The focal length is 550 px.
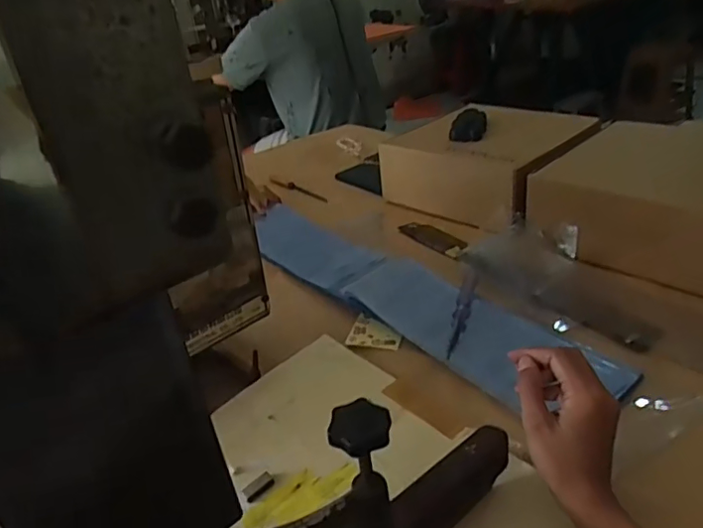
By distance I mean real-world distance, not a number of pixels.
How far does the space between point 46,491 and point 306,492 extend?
1.013ft

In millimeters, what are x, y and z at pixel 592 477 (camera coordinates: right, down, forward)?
(161, 143, 368)

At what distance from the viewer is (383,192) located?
93.9 cm

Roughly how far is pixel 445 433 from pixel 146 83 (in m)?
0.435

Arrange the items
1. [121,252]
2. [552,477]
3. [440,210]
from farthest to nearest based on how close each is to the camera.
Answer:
[440,210] > [552,477] > [121,252]

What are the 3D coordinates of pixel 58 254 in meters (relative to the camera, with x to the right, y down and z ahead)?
(-0.076, -0.002, 0.142)

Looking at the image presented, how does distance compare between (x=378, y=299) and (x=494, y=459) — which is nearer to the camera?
(x=494, y=459)

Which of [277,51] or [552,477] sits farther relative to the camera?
[277,51]

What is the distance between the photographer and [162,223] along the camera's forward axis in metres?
0.156

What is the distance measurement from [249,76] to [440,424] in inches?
59.46

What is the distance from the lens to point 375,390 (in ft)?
1.798

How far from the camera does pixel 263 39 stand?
172.8cm

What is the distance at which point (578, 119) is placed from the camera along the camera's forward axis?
0.898 metres

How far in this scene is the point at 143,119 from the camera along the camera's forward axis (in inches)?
5.72

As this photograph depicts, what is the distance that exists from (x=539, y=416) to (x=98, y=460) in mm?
299

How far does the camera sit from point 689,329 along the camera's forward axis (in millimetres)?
603

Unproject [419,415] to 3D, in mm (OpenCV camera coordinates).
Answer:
(65, 144, 525)

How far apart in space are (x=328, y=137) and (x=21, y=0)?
47.24 inches

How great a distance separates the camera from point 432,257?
0.752 m

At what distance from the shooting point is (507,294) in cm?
63.8

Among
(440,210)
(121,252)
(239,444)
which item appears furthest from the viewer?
(440,210)

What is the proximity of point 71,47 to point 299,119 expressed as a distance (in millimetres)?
1788

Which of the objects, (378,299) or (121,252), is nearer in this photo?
(121,252)
